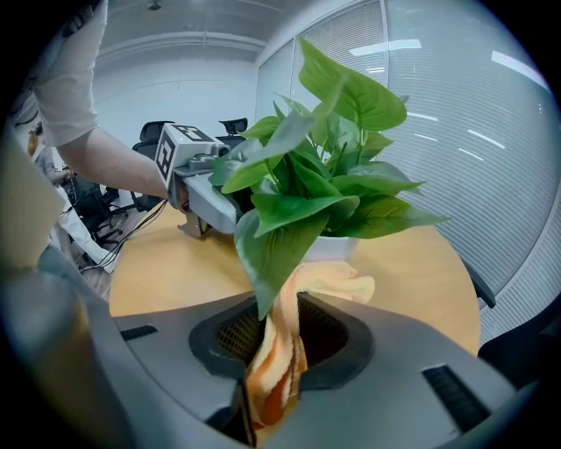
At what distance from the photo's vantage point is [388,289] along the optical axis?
0.153 metres

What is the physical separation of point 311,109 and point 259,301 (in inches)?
57.74

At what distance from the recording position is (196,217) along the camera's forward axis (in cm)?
16.2

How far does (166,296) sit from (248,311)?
135 millimetres

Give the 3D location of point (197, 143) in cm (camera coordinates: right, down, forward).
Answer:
(-10.4, -9.8, 13.1)

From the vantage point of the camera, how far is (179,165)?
0.125 m

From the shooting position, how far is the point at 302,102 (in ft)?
3.432

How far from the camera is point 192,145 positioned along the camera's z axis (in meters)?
0.125

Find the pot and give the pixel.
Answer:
(330, 247)

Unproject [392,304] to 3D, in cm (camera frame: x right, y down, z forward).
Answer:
(14.8, 11.0, 13.3)

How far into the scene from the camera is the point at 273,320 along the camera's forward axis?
0.090 m

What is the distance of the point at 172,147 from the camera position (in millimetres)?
111

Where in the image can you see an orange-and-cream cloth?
(275, 369)

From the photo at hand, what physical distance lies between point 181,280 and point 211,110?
278.9 centimetres

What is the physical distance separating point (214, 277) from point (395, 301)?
0.829 ft

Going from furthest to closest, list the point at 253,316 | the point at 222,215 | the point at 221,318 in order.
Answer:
the point at 222,215 > the point at 253,316 > the point at 221,318

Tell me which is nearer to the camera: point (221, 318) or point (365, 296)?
point (221, 318)

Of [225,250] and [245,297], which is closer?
[245,297]

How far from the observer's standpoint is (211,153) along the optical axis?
0.156m
